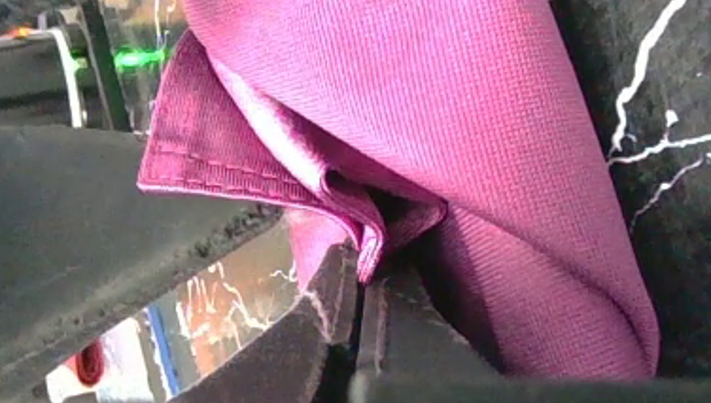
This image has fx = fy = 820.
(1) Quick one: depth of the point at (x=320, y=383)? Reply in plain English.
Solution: About 8.4 centimeters from the camera.
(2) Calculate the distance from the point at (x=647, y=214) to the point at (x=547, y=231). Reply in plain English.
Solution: About 1.3 centimeters.
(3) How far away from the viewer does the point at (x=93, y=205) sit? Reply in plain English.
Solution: About 15.4 centimeters.
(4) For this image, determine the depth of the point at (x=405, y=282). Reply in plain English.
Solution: Approximately 11.9 centimeters.
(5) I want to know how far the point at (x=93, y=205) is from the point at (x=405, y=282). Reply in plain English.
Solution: Close to 6.7 centimeters.
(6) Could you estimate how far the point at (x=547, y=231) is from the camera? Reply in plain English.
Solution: Looks like 9.7 centimeters.
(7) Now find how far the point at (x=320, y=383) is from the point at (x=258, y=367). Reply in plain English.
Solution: About 0.9 centimeters.
